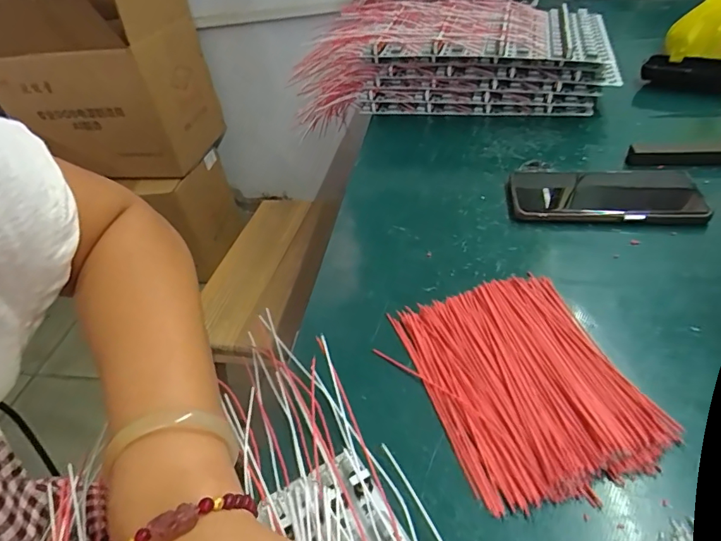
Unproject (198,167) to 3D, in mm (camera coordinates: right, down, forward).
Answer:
(-485, -310, 1405)

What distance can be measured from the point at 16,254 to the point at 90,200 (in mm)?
60

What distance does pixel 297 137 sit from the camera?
4.958 feet

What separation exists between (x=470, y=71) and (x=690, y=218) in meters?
0.302

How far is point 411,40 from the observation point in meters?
0.586

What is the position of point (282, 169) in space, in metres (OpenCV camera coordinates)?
(-0.264, -0.345, 1.594)

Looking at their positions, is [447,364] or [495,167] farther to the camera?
[495,167]

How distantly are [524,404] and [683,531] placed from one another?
0.301ft

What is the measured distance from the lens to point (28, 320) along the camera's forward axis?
10.79 inches

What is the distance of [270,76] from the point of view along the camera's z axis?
4.508 ft

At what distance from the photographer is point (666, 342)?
0.317 metres

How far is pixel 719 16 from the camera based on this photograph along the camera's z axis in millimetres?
557

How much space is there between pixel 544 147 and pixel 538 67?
0.099 metres

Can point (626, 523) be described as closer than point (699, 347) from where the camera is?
Yes

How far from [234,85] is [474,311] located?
137.4cm

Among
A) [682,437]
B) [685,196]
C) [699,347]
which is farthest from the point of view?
[685,196]

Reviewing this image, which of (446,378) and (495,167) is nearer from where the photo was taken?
(446,378)

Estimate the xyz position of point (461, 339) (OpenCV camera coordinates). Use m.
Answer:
(0.070, 0.048, 0.322)

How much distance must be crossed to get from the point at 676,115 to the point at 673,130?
28 millimetres

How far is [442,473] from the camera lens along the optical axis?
0.865 feet

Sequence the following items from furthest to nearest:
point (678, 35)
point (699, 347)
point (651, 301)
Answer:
point (678, 35) > point (651, 301) > point (699, 347)

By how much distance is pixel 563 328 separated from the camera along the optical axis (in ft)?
1.041

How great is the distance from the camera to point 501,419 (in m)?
0.277
